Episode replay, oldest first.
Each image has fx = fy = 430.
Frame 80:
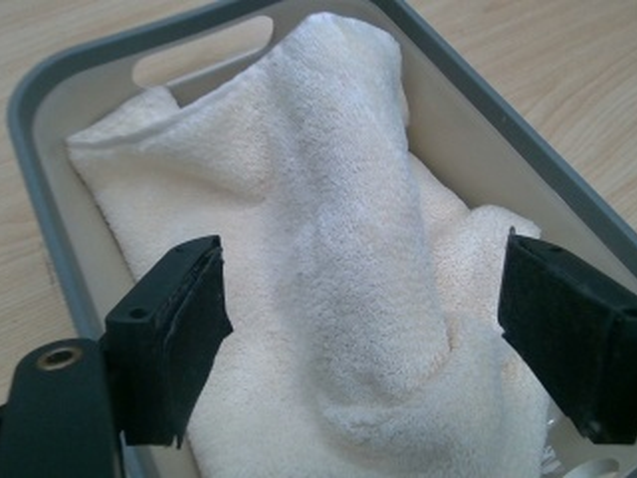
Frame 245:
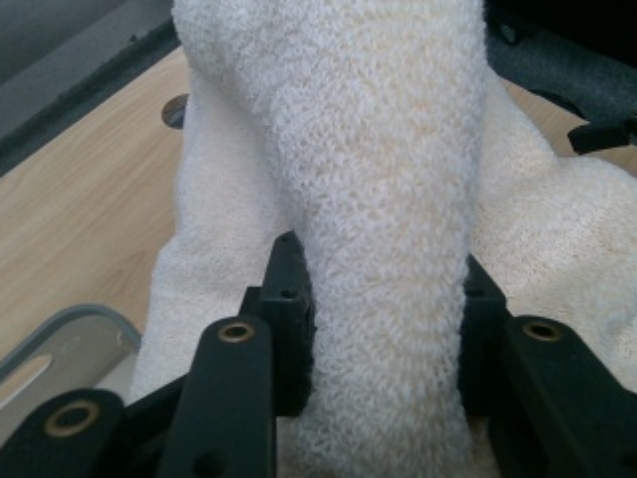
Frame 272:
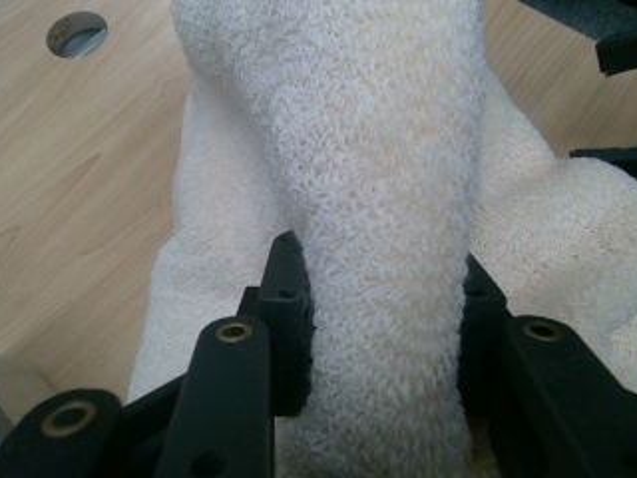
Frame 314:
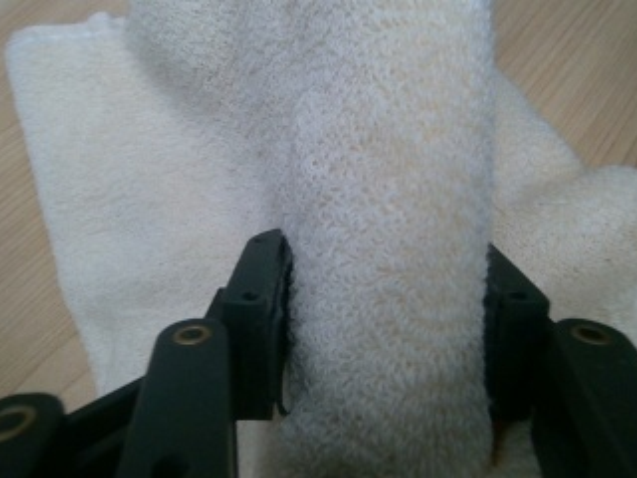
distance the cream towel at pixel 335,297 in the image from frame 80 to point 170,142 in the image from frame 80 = 10.7cm
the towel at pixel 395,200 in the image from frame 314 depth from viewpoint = 8.1cm
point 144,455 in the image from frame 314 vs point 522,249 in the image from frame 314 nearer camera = point 144,455 in the image from frame 314
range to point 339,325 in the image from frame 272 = 7.5cm
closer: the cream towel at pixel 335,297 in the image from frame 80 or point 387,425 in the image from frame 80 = point 387,425 in the image from frame 80
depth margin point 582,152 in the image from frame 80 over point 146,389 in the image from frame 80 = 22.5cm
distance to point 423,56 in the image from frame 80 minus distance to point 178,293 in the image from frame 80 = 14.1cm
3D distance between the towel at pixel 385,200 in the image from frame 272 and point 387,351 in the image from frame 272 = 2.5cm
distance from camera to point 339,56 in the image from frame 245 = 7.5cm
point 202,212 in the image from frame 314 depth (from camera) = 16.8cm
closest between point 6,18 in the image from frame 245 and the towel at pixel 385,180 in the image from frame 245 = the towel at pixel 385,180 in the image from frame 245
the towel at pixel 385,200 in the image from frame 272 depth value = 7.3cm
